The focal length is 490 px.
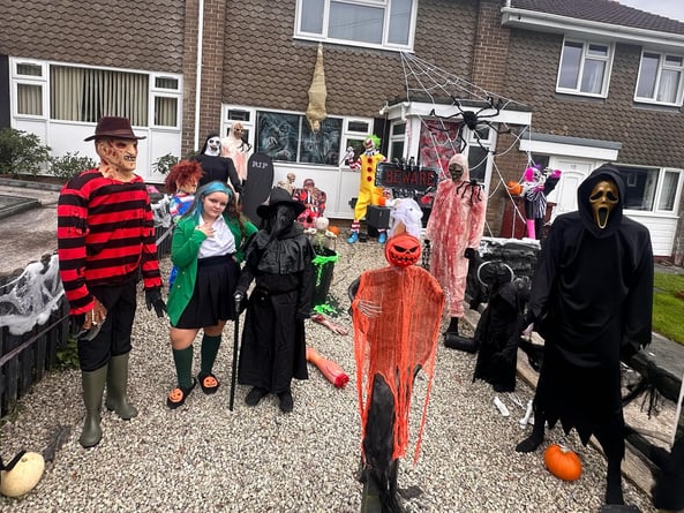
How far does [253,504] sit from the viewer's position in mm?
2764

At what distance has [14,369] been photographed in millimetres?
3284

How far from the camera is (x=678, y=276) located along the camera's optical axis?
11851 mm

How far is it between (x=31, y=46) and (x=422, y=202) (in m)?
8.63

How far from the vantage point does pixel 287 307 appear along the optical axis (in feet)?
12.0

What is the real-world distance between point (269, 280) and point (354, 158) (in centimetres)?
793

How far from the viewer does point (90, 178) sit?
2.88m

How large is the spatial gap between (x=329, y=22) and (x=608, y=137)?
7.69 m

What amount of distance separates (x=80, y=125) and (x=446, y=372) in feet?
31.9

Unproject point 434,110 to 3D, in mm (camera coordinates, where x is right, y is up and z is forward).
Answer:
(1861, 2960, 10042)

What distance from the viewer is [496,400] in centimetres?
419

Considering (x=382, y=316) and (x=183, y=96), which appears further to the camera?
(x=183, y=96)

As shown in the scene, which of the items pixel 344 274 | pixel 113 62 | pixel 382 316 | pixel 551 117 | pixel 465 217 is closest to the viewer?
pixel 382 316

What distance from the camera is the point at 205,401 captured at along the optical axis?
12.4 feet

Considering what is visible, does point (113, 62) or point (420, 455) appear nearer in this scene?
point (420, 455)

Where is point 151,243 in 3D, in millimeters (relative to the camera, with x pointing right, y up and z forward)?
(-1280, 85, 3302)

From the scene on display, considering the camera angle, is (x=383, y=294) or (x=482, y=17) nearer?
(x=383, y=294)

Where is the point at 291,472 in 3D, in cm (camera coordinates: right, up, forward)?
(-32, -134, 307)

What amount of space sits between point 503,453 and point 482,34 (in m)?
10.7

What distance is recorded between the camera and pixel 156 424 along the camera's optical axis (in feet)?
11.2

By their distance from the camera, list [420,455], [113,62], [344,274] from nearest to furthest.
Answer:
[420,455], [344,274], [113,62]

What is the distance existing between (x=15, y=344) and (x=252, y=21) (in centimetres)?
938

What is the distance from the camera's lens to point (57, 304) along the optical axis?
363cm
